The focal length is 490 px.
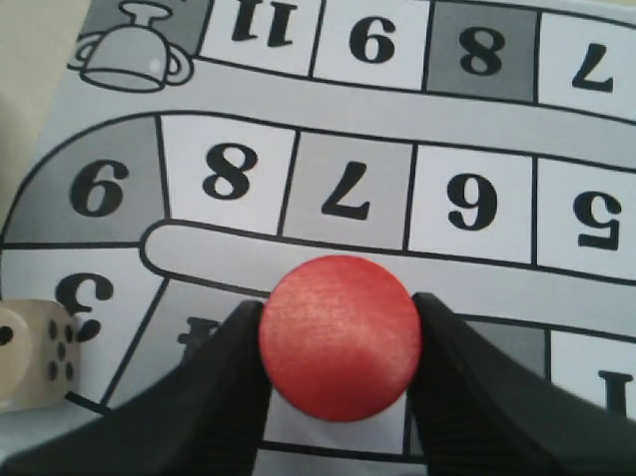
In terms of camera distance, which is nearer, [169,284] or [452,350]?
[452,350]

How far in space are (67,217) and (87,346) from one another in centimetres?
4.6

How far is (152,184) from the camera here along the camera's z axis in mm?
180

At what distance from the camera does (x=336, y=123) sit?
192mm

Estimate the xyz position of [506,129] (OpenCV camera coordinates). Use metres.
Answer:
(0.075, -0.043, 0.196)

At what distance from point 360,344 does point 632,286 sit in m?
0.130

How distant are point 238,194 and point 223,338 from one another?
0.093m

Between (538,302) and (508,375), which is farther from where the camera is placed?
(538,302)

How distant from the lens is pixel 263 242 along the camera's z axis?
176 millimetres

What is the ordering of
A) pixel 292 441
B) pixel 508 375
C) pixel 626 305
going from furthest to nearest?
pixel 626 305
pixel 292 441
pixel 508 375

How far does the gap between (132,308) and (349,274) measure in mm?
93

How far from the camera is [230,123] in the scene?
189 mm

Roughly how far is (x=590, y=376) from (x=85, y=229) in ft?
0.592

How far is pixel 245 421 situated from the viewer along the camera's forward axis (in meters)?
0.093

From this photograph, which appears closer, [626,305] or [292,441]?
[292,441]

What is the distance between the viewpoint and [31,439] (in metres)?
0.153

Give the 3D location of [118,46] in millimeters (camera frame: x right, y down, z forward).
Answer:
(-80, -77, 197)

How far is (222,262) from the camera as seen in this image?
17.3 centimetres

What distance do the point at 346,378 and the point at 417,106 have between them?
0.131 m

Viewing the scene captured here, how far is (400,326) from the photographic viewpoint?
103 mm

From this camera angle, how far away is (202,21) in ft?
0.664

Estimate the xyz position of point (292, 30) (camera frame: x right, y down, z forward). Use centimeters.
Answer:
(-1.1, -8.7, 20.4)

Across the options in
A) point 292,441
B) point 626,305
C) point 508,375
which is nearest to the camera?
point 508,375
